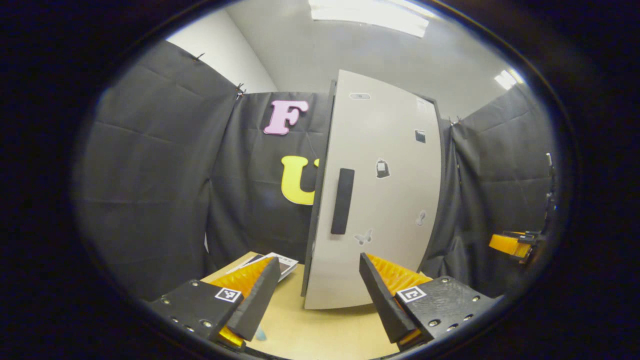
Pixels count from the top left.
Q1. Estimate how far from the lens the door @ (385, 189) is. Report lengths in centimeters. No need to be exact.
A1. 41

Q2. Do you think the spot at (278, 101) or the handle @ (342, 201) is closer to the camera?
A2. handle @ (342, 201)

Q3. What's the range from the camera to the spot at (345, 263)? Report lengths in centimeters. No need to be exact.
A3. 41

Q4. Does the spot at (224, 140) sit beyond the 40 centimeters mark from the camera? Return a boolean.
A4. True

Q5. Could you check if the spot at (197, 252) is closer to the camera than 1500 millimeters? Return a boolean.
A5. True

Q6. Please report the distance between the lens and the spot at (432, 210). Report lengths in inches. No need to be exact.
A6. 17

